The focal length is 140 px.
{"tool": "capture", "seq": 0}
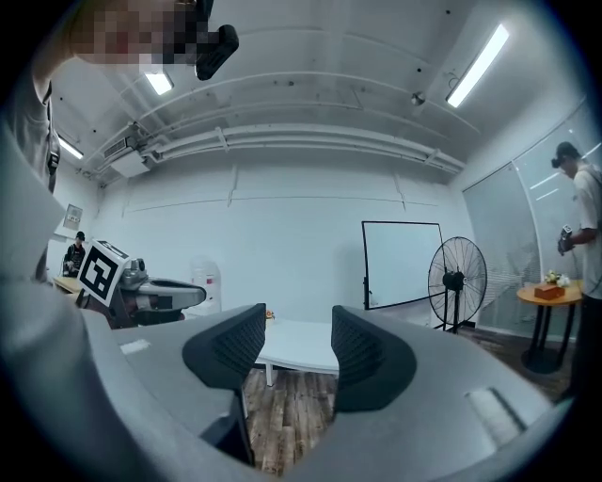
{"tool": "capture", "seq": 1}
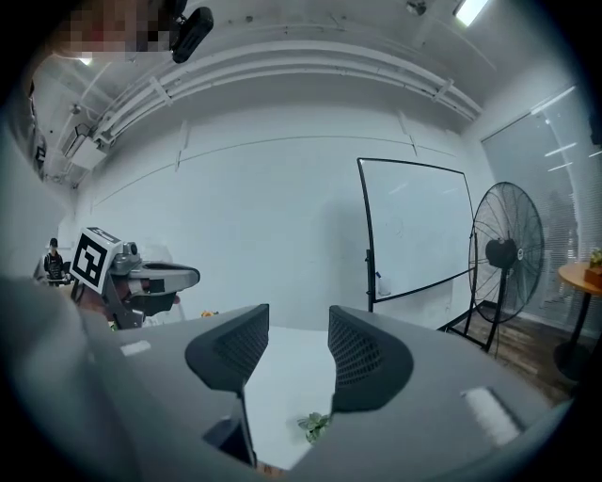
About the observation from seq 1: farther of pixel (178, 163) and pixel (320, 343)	pixel (178, 163)
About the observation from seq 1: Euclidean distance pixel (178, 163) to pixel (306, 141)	4 feet
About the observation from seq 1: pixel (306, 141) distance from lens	4 feet
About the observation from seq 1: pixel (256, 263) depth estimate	3 feet
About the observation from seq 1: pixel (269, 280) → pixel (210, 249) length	2 feet
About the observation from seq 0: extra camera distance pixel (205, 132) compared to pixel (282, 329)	1 foot
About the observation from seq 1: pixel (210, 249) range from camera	3 feet
